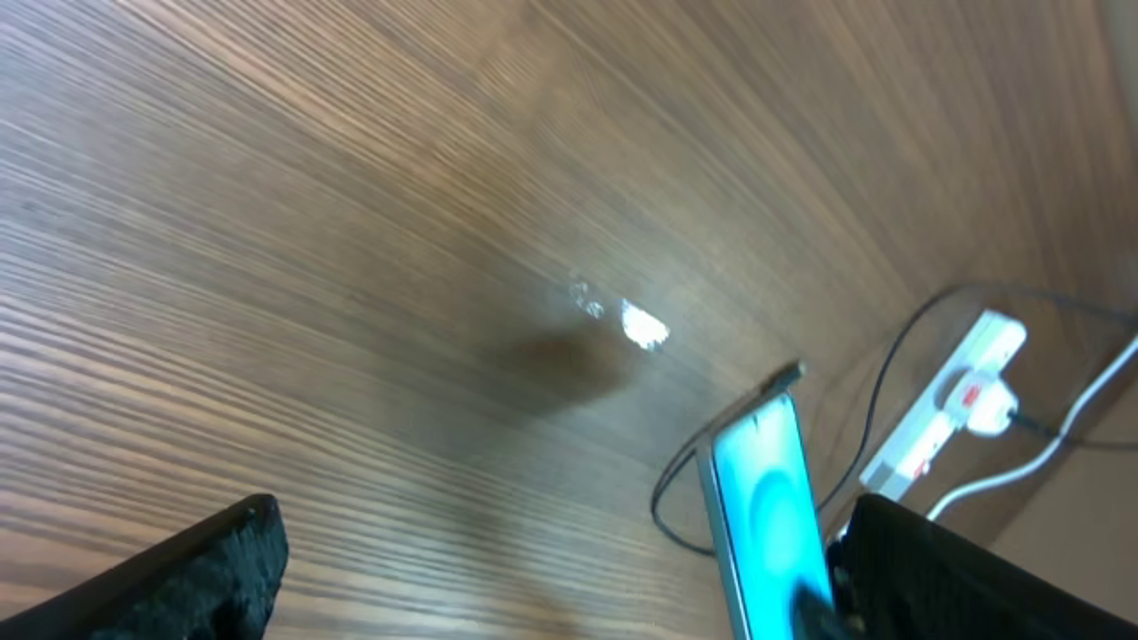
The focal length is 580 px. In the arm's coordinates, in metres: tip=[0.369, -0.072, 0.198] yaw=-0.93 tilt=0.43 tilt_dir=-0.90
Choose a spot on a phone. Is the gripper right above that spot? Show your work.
Phone: pixel (769, 509)
Where the gripper would land: (378, 213)
Offset right in the picture ~ 0.118 m
Offset up in the picture ~ -0.094 m
Picture right, in the arm's axes = (cos(yaw), sin(yaw)) = (cos(-0.93), sin(-0.93)) = (0.598, -0.802)
Picture up, in the arm's axes = (-sin(yaw), cos(yaw)) = (0.802, 0.598)
Move = offset right * picture right + offset up * picture up = 0.118 * (0.598, -0.802) + (-0.094) * (0.802, 0.598) = (-0.005, -0.151) m
Goal = tip + move = (0.369, -0.072) + (-0.005, -0.151) = (0.364, -0.223) m
Distance to move = sqrt((-0.005)**2 + (-0.151)**2) = 0.151 m
Lined up (within 0.02 m)? 0.151 >= 0.02, so no
